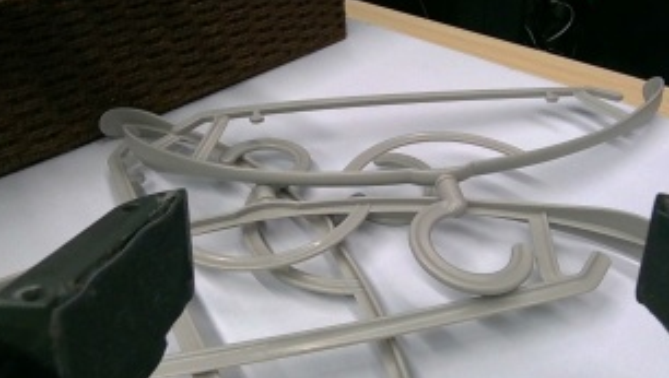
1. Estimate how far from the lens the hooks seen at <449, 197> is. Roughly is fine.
0.27 metres
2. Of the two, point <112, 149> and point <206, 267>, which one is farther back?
point <112, 149>
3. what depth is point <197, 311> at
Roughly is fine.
0.27 metres
